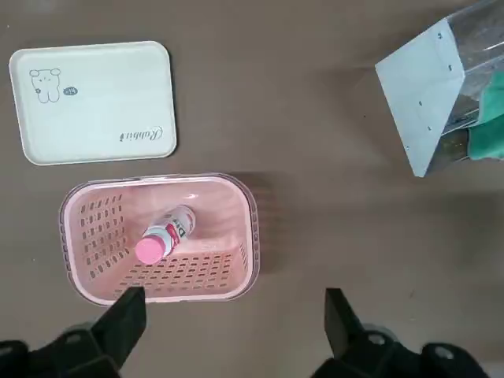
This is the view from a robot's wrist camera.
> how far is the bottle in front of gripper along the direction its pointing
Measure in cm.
32.3 centimeters ahead.
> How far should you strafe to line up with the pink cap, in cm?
Roughly 14.3 centimeters to the left.
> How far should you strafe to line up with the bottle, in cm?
About 12.6 centimeters to the left.
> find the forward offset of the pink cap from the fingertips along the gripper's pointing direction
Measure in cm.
I'd say 26.8 centimeters.
